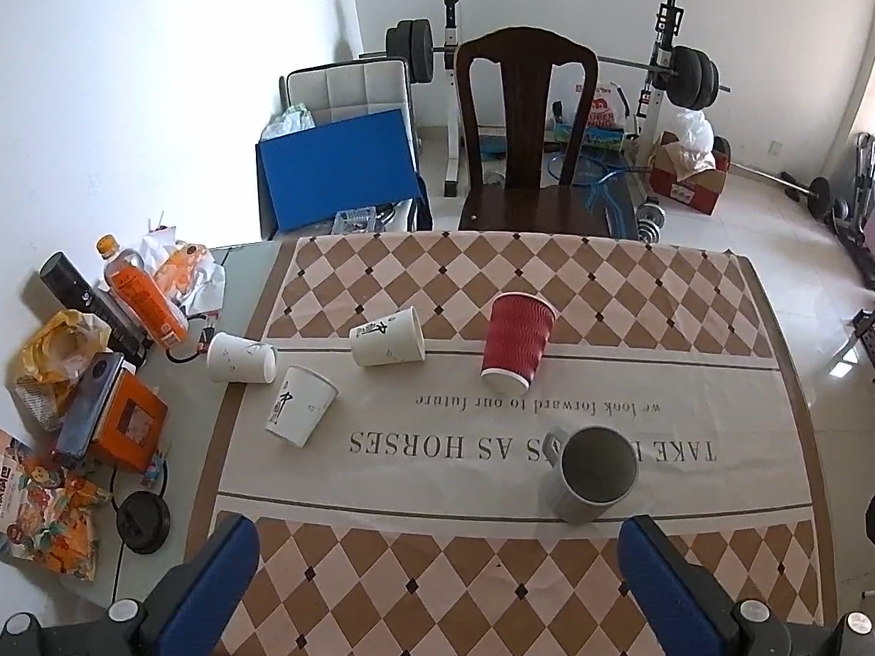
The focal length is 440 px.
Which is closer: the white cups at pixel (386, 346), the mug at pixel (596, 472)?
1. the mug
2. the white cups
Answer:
1.
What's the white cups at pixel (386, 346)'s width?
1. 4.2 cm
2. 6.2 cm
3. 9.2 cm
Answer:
2.
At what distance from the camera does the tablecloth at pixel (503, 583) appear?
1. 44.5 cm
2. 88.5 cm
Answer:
1.
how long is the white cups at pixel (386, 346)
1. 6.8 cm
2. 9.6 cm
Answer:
2.
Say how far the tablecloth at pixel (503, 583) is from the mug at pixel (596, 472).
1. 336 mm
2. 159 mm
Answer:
2.
